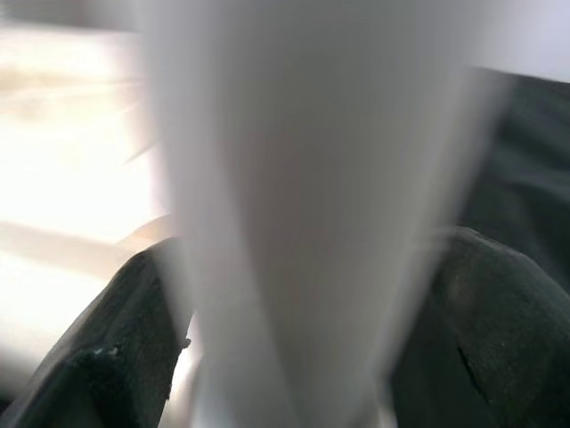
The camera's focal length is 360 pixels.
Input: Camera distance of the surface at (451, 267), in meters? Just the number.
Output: 0.081
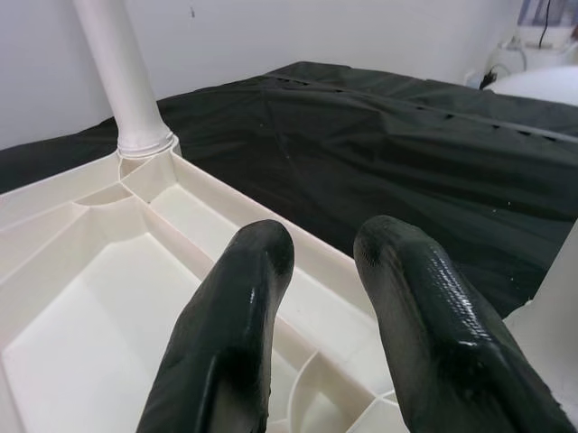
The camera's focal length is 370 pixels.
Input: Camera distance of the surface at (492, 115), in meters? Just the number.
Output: 0.400
